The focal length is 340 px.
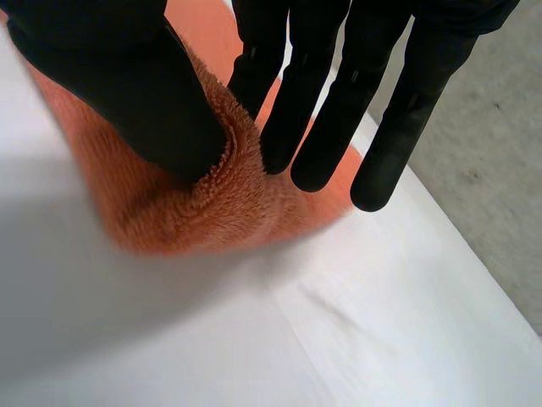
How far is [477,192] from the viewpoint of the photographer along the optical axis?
22.61 inches

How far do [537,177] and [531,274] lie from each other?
6.23 inches

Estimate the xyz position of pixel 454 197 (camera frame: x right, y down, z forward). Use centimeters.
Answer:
(33.4, -0.7, 59.5)

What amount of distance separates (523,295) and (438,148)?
0.283 meters

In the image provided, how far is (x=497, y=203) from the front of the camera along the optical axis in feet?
1.835

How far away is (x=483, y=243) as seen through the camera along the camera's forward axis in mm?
576

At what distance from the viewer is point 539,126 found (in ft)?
1.700

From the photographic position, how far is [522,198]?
0.539 metres

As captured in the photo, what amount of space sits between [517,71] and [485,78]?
1.69 inches

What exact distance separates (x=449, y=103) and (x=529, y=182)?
0.184m

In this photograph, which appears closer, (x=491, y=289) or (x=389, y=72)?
(x=491, y=289)

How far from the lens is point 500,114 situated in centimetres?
54.5

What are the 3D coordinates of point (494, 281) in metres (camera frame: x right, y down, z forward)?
(0.376, 0.133, 0.548)

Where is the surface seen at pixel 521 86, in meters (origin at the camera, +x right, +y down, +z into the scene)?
(0.403, -0.181, 0.526)

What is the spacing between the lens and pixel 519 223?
0.545 meters

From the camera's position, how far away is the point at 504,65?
1.760 feet

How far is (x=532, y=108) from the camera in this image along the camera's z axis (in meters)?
0.521

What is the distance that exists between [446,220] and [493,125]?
0.177m

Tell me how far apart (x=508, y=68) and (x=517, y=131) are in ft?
0.340

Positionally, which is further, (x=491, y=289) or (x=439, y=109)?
(x=439, y=109)
